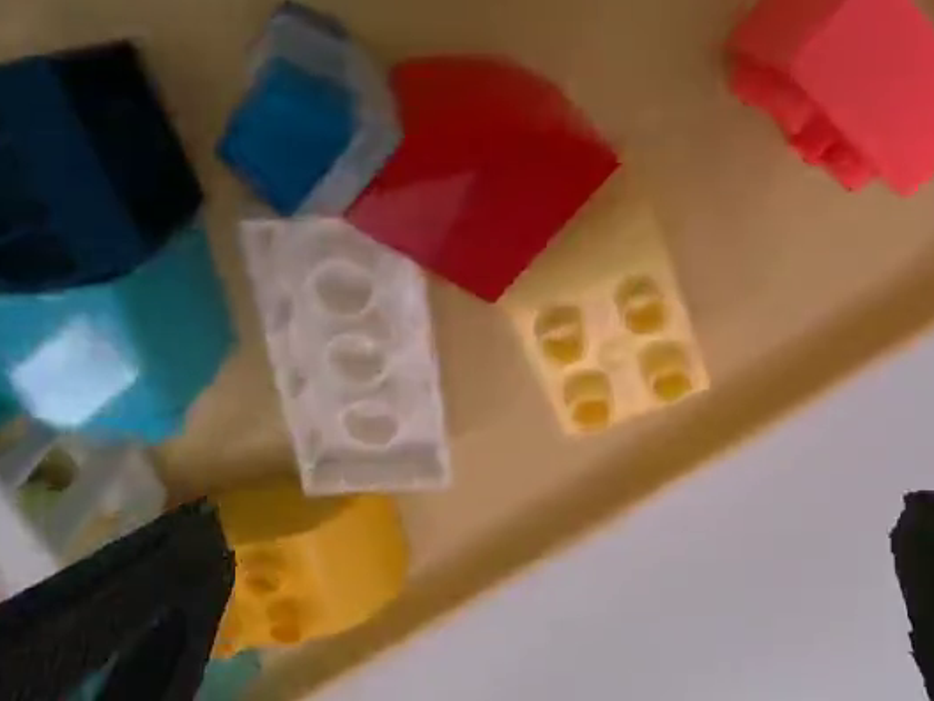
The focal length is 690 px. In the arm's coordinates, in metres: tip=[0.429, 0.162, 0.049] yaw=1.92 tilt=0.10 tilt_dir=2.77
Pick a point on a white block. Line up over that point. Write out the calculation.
White block: at (347, 365)
Going straight down, the gripper lands at: (548, 360)
Offset right in the picture: about -0.042 m
Offset up in the picture: about -0.003 m
Picture right, in the arm's axes = (cos(yaw), sin(yaw)) = (cos(1.92), sin(1.92)) = (-0.342, 0.940)
Picture up, in the arm's axes = (-sin(yaw), cos(yaw)) = (-0.940, -0.342)
Move = offset right * picture right + offset up * picture up = -0.042 * (-0.342, 0.940) + (-0.003) * (-0.940, -0.342) = (0.017, -0.038) m
Target = tip + move = (0.429, 0.162) + (0.017, -0.038) = (0.446, 0.124) m
Distance to move = sqrt(0.017^2 + (-0.038)^2) = 0.042 m
Lined up already (within 0.02 m)? 0.042 >= 0.02, so no
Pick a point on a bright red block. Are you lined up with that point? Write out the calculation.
Bright red block: at (881, 71)
Going straight down, the gripper lands at: (548, 360)
Offset right in the picture: about 0.053 m
Offset up in the picture: about 0.057 m
Picture right, in the arm's axes = (cos(yaw), sin(yaw)) = (cos(1.92), sin(1.92)) = (-0.342, 0.940)
Picture up, in the arm's axes = (-sin(yaw), cos(yaw)) = (-0.940, -0.342)
Move = offset right * picture right + offset up * picture up = 0.053 * (-0.342, 0.940) + 0.057 * (-0.940, -0.342) = (-0.072, 0.030) m
Target = tip + move = (0.429, 0.162) + (-0.072, 0.030) = (0.357, 0.192) m
Distance to move = sqrt((-0.072)^2 + 0.030^2) = 0.078 m
Lined up (within 0.02 m)? 0.078 >= 0.02, so no
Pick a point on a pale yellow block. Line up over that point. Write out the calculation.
Pale yellow block: at (607, 338)
Going straight down, the gripper lands at: (548, 360)
Offset right in the picture: about 0.012 m
Offset up in the picture: about 0.004 m
Picture right, in the arm's axes = (cos(yaw), sin(yaw)) = (cos(1.92), sin(1.92)) = (-0.342, 0.940)
Picture up, in the arm's axes = (-sin(yaw), cos(yaw)) = (-0.940, -0.342)
Move = offset right * picture right + offset up * picture up = 0.012 * (-0.342, 0.940) + 0.004 * (-0.940, -0.342) = (-0.008, 0.010) m
Target = tip + move = (0.429, 0.162) + (-0.008, 0.010) = (0.421, 0.172) m
Distance to move = sqrt((-0.008)^2 + 0.010^2) = 0.013 m
Lined up already (within 0.02 m)? 0.013 < 0.02, so yes
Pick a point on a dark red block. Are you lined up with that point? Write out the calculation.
Dark red block: at (485, 179)
Going straight down, the gripper lands at: (548, 360)
Offset right in the picture: about -0.010 m
Offset up in the picture: about 0.042 m
Picture right, in the arm's axes = (cos(yaw), sin(yaw)) = (cos(1.92), sin(1.92)) = (-0.342, 0.940)
Picture up, in the arm's axes = (-sin(yaw), cos(yaw)) = (-0.940, -0.342)
Move = offset right * picture right + offset up * picture up = -0.010 * (-0.342, 0.940) + 0.042 * (-0.940, -0.342) = (-0.036, -0.024) m
Target = tip + move = (0.429, 0.162) + (-0.036, -0.024) = (0.393, 0.138) m
Distance to move = sqrt((-0.036)^2 + (-0.024)^2) = 0.043 m
Lined up (within 0.02 m)? 0.043 >= 0.02, so no
